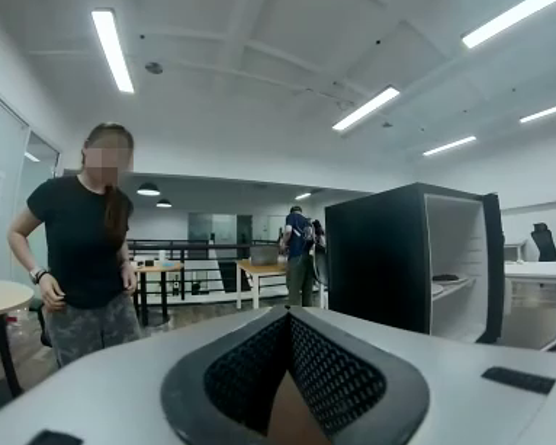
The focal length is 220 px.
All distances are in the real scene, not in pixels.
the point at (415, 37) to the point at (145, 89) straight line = 439 centimeters.
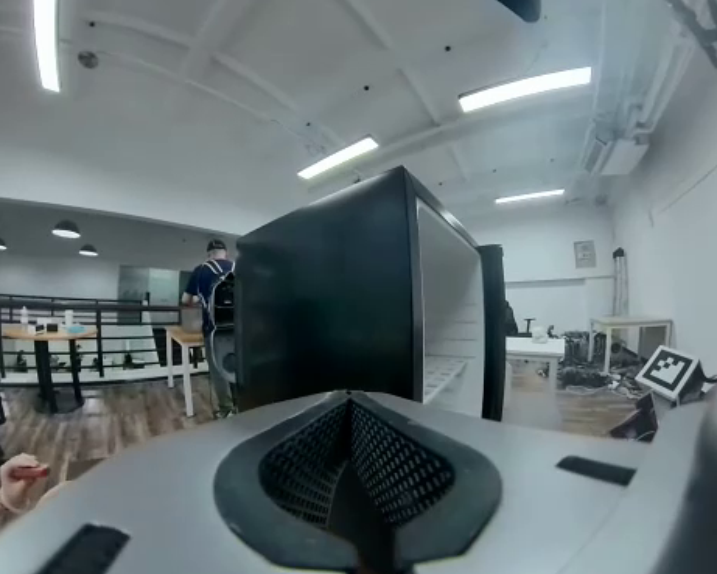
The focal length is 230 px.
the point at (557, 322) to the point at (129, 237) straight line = 823 centimeters.
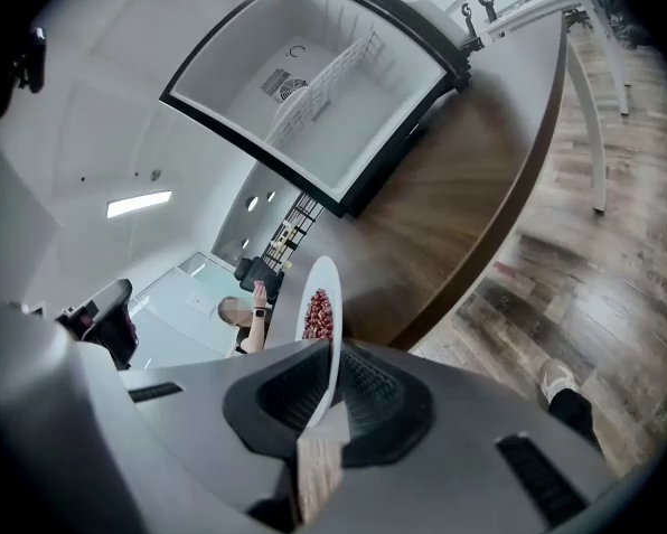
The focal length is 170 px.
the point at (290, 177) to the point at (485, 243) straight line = 28 centimeters.
